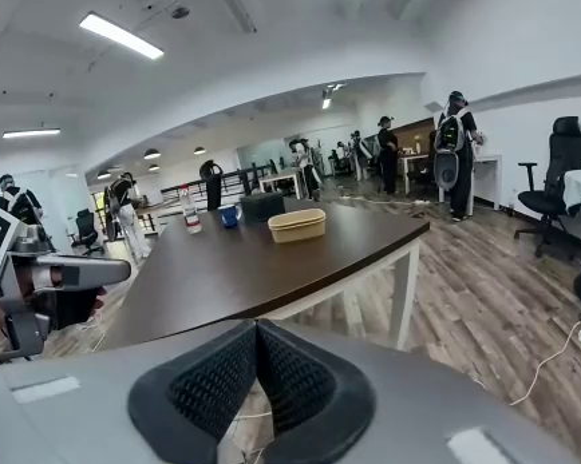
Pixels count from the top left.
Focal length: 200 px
distance camera to the surface at (121, 155): 3.60 meters.
the surface at (433, 194) depth value: 3.56 meters.
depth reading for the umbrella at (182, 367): Not in this picture.
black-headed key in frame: No.
the container at (297, 225) z distance from camera: 0.58 meters.
